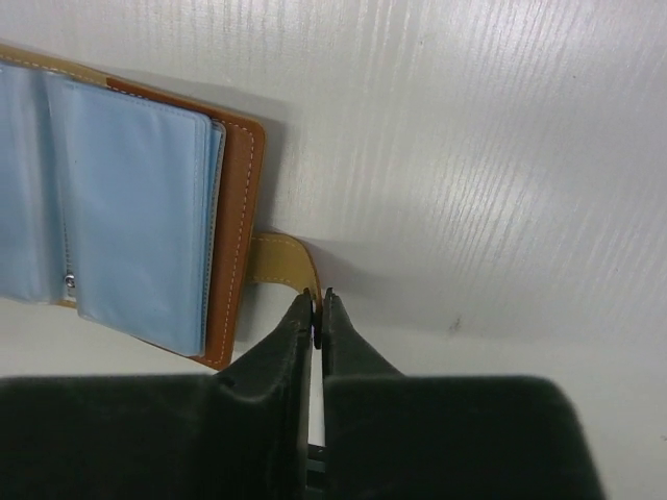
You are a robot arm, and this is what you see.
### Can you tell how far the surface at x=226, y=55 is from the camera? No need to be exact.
5 inches

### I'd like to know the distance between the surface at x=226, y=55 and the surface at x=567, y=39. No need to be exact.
4 inches

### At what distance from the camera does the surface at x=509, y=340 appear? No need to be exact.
7 inches

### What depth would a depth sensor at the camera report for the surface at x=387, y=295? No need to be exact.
6 inches

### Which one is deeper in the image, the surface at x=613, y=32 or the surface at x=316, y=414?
The surface at x=613, y=32

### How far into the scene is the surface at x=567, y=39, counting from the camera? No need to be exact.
5 inches

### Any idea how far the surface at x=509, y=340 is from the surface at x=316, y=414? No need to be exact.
6 inches

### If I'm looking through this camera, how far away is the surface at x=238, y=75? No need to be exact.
5 inches

